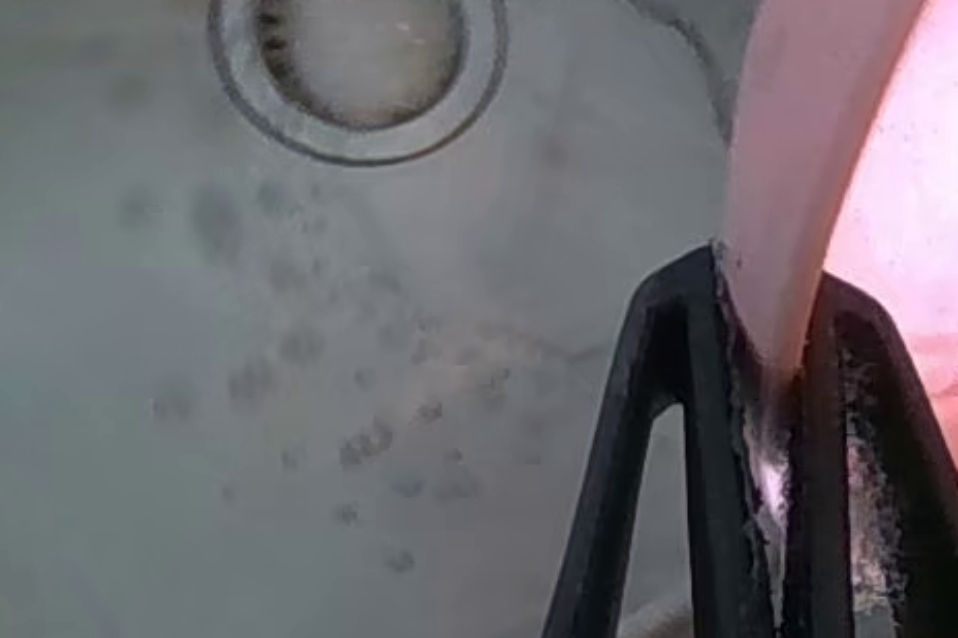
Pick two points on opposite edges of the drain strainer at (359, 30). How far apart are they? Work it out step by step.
Actual size ~ 11.7 cm
Edges: (211, 30), (502, 30)
Apparent size = 502 - 211 = 291 px
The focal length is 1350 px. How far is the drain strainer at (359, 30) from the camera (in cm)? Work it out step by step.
Distance from the camera = focal length * actual size / apparent size = 1350 * 11.7 / 291 = 54.3 cm
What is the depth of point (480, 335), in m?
0.531
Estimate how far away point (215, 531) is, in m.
0.489
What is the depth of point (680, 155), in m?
0.571
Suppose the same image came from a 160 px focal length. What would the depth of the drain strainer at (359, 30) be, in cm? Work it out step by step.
Distance from the camera = focal length * actual size / apparent size = 160 * 11.7 / 291 = 6.4 cm
